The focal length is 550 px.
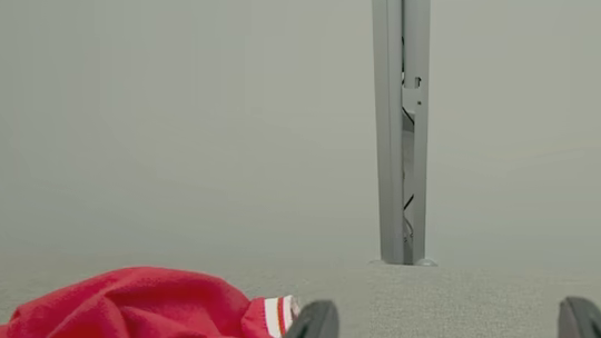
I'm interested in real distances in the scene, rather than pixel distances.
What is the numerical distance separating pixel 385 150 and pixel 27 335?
540 mm

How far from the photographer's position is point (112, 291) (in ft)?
0.88

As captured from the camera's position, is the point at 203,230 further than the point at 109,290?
Yes

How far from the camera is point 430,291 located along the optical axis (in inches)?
17.13

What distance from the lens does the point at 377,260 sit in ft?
2.61

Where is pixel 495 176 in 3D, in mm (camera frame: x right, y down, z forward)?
(264, 9, 720)

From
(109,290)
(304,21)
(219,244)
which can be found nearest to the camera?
(109,290)

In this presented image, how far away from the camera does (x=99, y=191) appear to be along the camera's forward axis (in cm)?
87.0

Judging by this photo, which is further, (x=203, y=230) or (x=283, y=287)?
(x=203, y=230)

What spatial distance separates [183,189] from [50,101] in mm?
207

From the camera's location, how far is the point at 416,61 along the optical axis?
2.323 feet

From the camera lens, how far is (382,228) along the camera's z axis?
782 mm

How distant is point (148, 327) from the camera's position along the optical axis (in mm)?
256

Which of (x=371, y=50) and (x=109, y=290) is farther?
(x=371, y=50)

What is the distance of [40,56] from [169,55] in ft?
0.58

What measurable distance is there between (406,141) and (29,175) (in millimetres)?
541

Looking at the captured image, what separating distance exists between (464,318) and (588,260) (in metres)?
0.44

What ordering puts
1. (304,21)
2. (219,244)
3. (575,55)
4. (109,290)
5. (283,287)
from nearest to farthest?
1. (109,290)
2. (283,287)
3. (575,55)
4. (304,21)
5. (219,244)

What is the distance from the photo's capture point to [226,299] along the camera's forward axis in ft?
0.99

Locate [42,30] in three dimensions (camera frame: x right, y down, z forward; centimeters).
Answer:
(-32.4, -17.6, 82.0)

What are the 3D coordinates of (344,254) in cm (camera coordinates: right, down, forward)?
(6.3, 12.6, 80.6)

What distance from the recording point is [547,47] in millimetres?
655

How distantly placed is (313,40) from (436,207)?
0.28 metres
